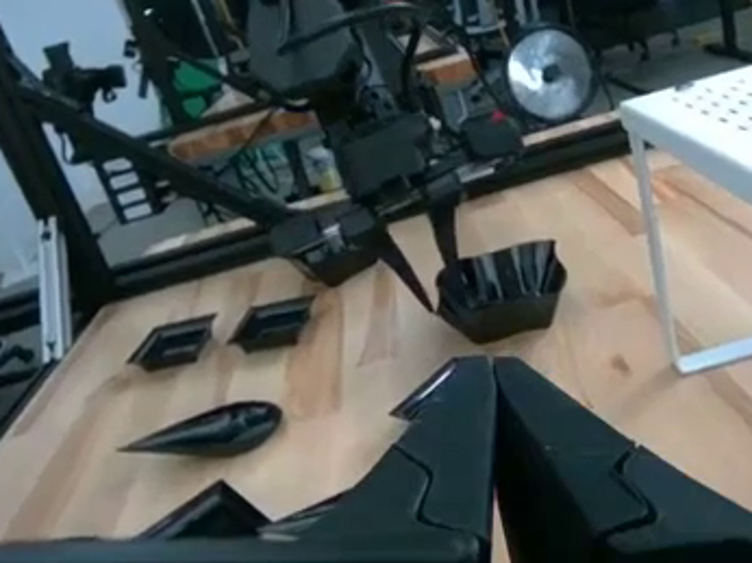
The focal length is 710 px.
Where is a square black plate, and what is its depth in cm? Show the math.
Position in the image: (172, 344)
Edges: (134, 353), (212, 336)
Size in pixels = √((212 - 134)² + (353 - 336)²) = 80 px
Actual size ≈ 6.5 cm
Depth = focal length × actual size / size in pixels = 710 × 6.5 / 80 = 57.7 cm
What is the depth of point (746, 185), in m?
0.232
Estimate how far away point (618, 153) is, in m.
0.753
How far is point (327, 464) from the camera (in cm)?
40.5
